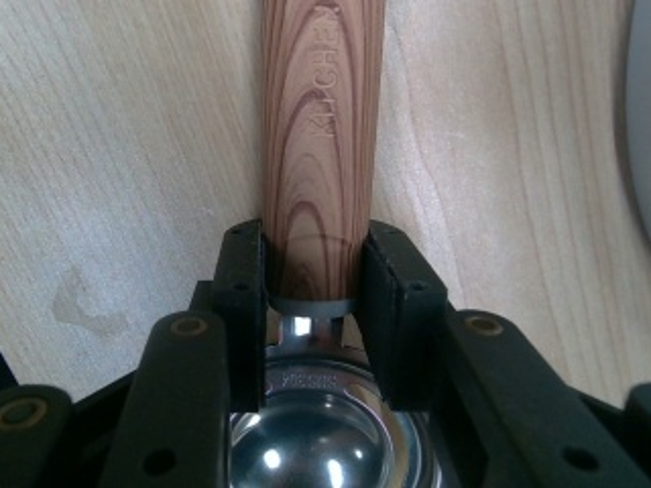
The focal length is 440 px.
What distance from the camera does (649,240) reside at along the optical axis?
11.5 cm

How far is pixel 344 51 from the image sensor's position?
0.073 metres

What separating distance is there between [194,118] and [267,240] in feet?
0.113

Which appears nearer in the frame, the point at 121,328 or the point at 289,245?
the point at 289,245

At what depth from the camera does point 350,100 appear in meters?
0.076

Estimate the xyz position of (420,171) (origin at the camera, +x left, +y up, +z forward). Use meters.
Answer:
(-0.022, 0.017, 0.105)

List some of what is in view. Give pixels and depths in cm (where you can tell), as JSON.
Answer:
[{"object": "shiny metal bowl", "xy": [318, 436]}, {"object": "striped wooden handle", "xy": [324, 100], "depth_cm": 7.5}]

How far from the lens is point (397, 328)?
75 millimetres

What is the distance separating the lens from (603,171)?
0.109m

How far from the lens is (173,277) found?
0.348 ft

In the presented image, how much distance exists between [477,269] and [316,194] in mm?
54

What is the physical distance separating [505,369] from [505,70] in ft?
0.223

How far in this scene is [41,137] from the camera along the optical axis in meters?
0.094

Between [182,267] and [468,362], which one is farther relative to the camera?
[182,267]

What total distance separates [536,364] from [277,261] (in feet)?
0.150

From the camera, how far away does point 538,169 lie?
0.107m

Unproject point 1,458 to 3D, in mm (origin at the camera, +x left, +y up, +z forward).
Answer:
(37, -24, 47)
